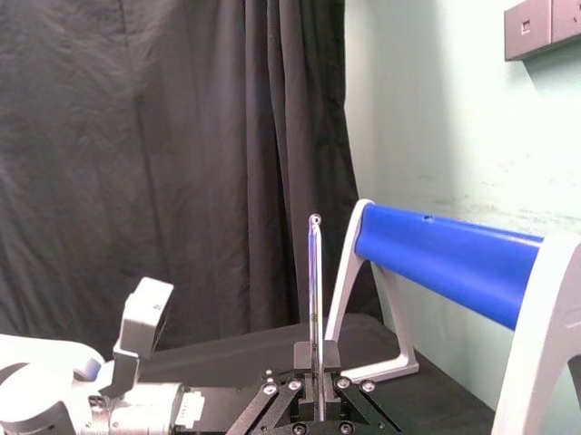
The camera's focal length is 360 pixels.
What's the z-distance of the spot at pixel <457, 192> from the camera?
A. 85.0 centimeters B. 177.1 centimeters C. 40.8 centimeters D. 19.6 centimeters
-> A. 85.0 centimeters
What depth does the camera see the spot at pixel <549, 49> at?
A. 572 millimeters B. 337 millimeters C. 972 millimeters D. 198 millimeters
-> A. 572 millimeters
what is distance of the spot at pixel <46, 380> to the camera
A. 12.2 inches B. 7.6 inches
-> A. 12.2 inches
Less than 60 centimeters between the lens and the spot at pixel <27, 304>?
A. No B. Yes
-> A. No
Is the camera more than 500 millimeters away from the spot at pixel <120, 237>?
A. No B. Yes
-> B. Yes
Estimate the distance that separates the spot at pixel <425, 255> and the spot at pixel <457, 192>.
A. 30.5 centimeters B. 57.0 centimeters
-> B. 57.0 centimeters
